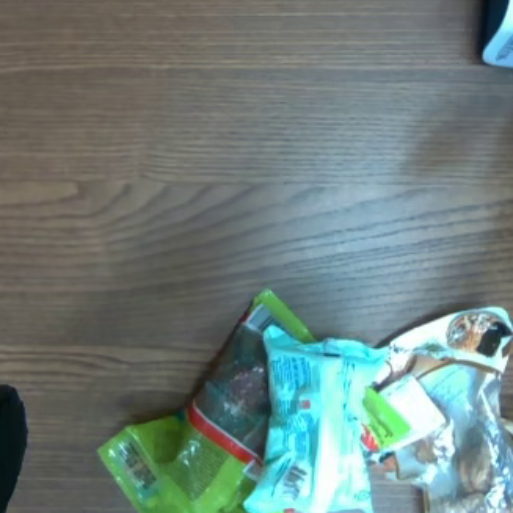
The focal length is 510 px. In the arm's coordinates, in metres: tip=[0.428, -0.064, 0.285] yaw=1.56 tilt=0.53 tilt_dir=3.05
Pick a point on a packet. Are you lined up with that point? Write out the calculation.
Packet: at (181, 460)
Where the gripper would land: (268, 309)
Error right in the picture ~ -0.057 m
Error up in the picture ~ -0.097 m
Picture right, in the arm's axes = (cos(yaw), sin(yaw)) = (cos(1.56), sin(1.56)) = (0.011, 1.000)
Picture up, in the arm's axes = (-sin(yaw), cos(yaw)) = (-1.000, 0.011)
Move = error right * picture right + error up * picture up = -0.057 * (0.011, 1.000) + (-0.097) * (-1.000, 0.011) = (0.096, -0.058) m
New position = tip + move = (0.428, -0.064) + (0.096, -0.058) = (0.524, -0.122) m
Distance to move = sqrt(0.096**2 + (-0.058)**2) = 0.112 m
Lined up (within 0.02 m)? 0.112 >= 0.02, so no
